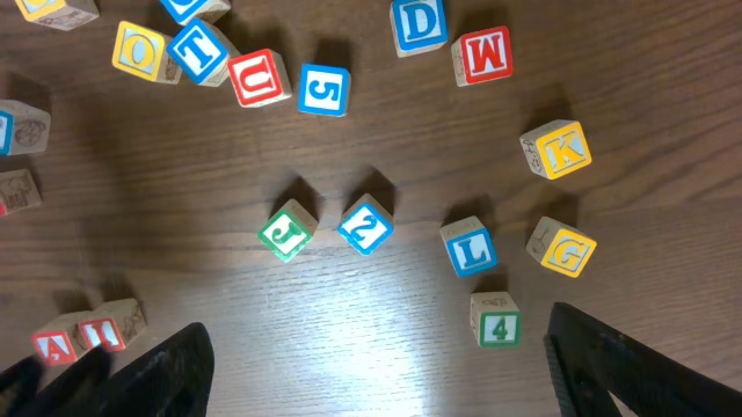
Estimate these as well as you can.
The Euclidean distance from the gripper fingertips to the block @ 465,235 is 7 inches.
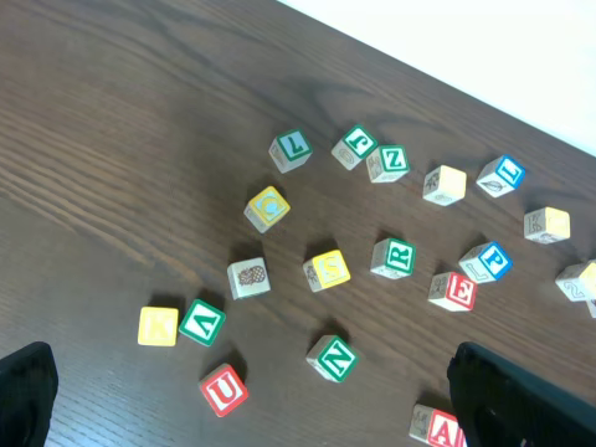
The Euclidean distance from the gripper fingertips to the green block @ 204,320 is 10 inches.
